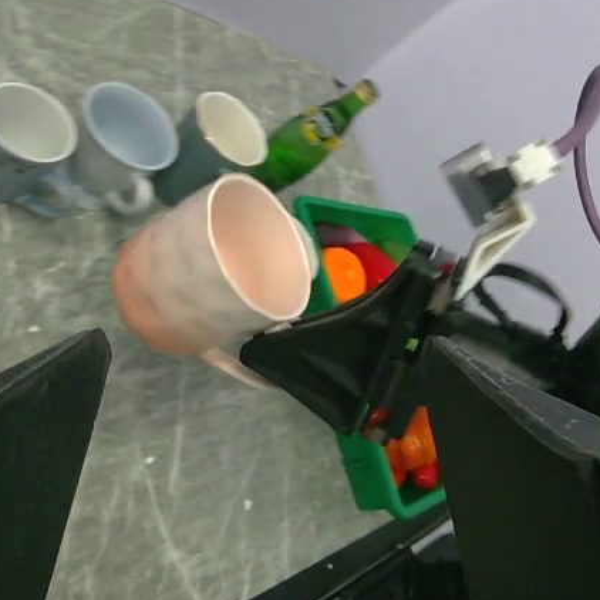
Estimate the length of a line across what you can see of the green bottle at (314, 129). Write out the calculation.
Physical size: about 5.4 cm
Endpoints: (301, 115), (333, 150)
Apparent size = sqrt((333 - 301)^2 + (150 - 115)^2) = 47 px
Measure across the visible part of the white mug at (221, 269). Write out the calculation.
Physical size: about 11.1 cm
Endpoints: (130, 237), (308, 301)
Apparent size = sqrt((308 - 130)^2 + (301 - 237)^2) = 189 px
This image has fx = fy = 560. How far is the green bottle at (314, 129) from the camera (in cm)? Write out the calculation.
Depth = focal length * physical size / apparent size = 560 * 5.4 / 47 = 64.3 cm
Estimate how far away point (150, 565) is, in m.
0.427
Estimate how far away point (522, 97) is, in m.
0.806
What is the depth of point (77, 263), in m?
0.490
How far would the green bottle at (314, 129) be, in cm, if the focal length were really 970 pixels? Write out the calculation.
Depth = focal length * physical size / apparent size = 970 * 5.4 / 47 = 111.4 cm
